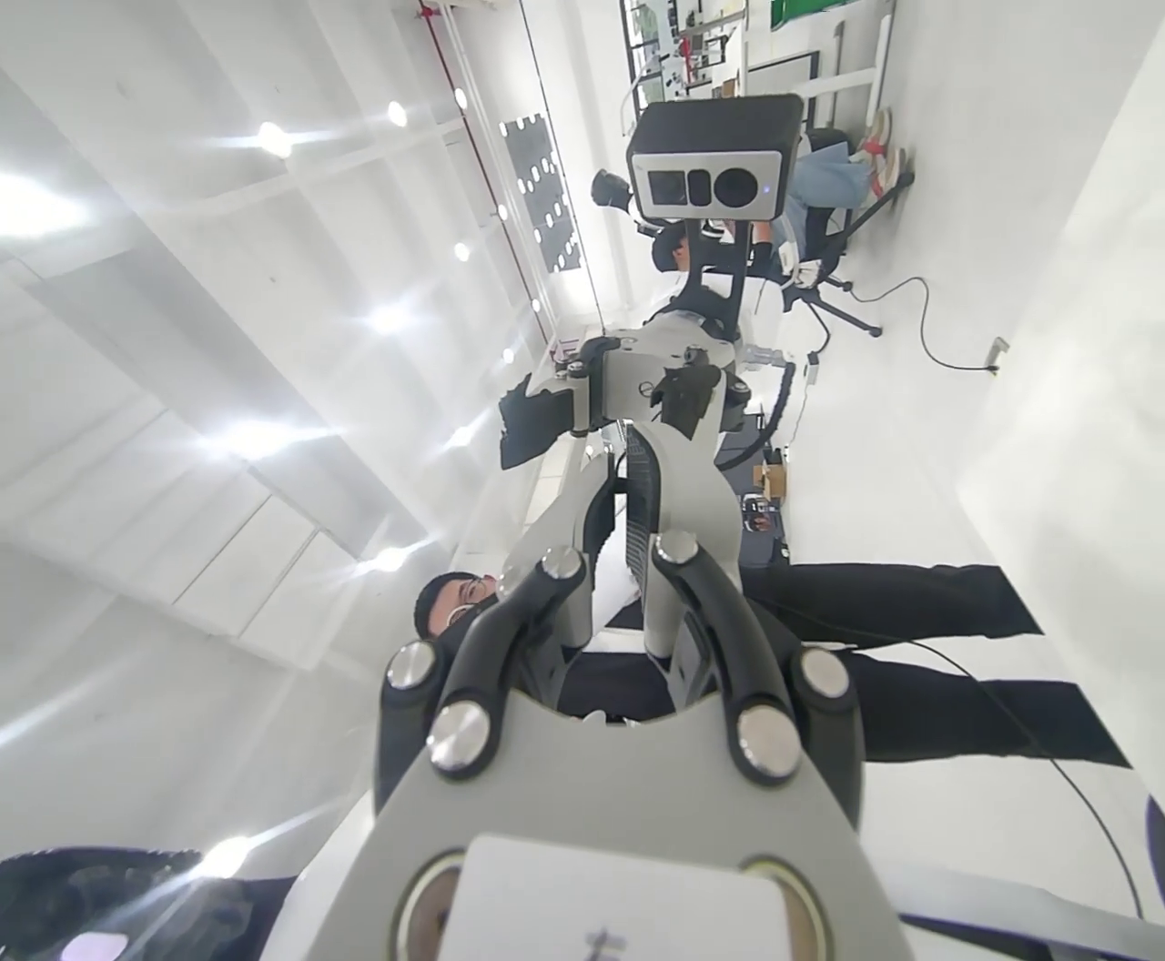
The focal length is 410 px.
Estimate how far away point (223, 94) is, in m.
3.578
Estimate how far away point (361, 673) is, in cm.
456.4
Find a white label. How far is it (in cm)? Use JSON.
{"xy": [528, 899], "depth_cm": 4.4}
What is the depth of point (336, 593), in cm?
438.5
